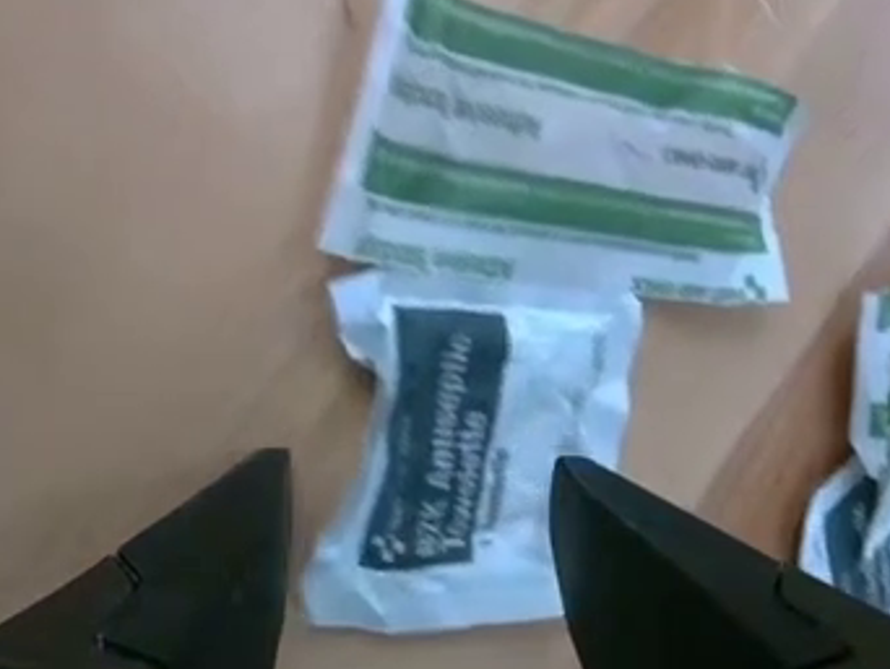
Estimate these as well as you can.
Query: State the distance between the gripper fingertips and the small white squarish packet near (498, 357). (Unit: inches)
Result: The fingertips are 1.0 inches from the small white squarish packet near (498, 357).
